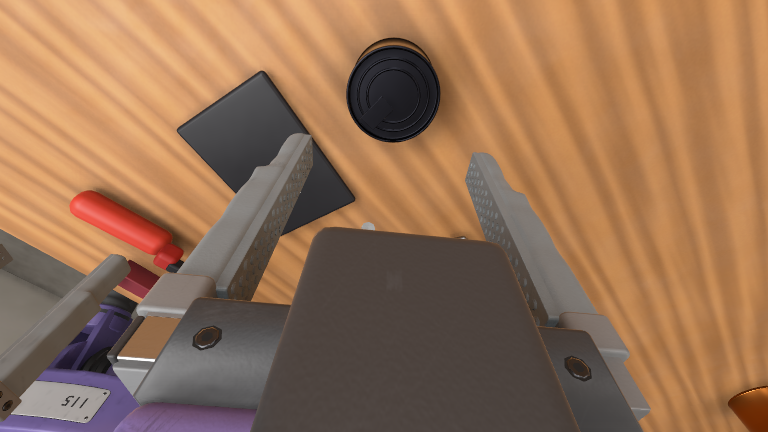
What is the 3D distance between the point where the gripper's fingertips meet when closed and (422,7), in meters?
0.156

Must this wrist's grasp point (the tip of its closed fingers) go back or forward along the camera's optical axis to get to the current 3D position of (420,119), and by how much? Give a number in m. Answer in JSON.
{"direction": "forward", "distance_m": 0.090}

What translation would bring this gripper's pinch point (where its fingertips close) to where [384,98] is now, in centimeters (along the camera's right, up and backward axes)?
(-0.3, 6.1, -8.2)

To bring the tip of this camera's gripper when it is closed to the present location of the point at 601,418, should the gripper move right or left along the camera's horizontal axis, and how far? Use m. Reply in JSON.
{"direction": "right", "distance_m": 0.032}

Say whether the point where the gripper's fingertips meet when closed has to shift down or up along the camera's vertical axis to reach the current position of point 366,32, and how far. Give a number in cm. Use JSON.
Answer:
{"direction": "up", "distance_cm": 11.8}

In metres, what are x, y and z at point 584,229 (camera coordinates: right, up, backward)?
(0.229, -0.015, -0.366)

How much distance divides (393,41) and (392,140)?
0.073m

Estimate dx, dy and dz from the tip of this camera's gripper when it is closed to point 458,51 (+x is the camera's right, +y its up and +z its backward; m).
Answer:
(0.058, 0.106, -0.098)

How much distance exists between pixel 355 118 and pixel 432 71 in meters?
0.068

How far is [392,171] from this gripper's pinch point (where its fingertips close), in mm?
165

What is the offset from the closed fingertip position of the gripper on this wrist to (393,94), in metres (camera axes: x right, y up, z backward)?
(0.004, 0.063, -0.080)

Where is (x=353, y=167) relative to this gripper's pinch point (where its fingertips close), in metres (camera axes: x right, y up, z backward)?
(-0.035, 0.020, -0.162)

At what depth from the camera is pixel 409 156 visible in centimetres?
32.0

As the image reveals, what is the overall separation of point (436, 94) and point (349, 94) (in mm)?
66

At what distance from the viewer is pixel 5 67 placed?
0.922ft

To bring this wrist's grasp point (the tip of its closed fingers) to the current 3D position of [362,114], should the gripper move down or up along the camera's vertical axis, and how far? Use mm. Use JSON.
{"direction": "up", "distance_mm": 51}

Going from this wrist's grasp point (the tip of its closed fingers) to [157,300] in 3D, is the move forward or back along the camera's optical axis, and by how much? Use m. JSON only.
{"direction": "back", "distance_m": 0.096}

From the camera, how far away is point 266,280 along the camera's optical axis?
429 mm

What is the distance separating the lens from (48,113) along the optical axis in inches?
11.96

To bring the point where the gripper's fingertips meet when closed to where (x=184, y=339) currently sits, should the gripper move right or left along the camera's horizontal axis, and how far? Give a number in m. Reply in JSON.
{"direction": "left", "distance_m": 0.039}
